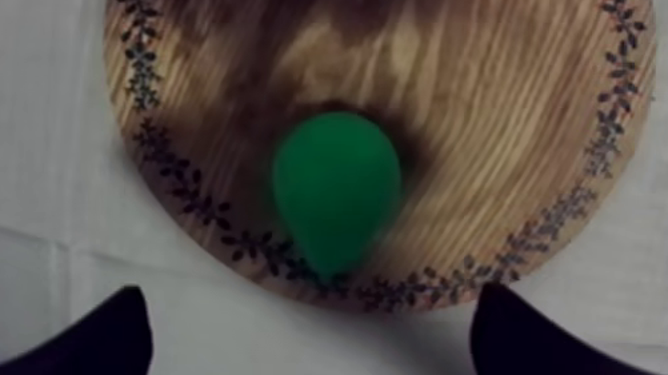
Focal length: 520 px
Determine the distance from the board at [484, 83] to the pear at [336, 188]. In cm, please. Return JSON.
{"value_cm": 10.0}
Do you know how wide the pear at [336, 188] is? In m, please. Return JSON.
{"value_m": 0.062}
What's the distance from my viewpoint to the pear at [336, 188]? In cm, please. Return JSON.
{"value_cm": 23.1}
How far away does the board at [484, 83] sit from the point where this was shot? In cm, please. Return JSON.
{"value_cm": 26.0}
